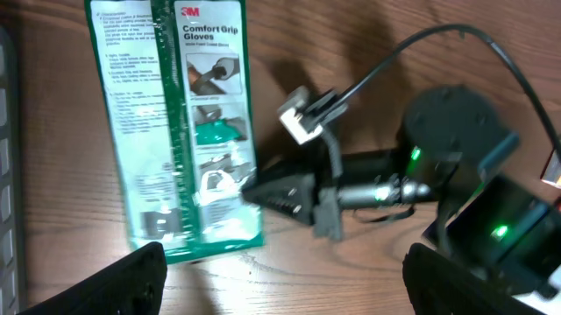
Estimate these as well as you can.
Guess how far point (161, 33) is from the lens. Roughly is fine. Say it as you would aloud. two hundred fifty-six millimetres
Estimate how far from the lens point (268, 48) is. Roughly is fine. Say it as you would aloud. three hundred one millimetres
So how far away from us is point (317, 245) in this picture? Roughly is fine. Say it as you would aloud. three hundred sixty-eight millimetres
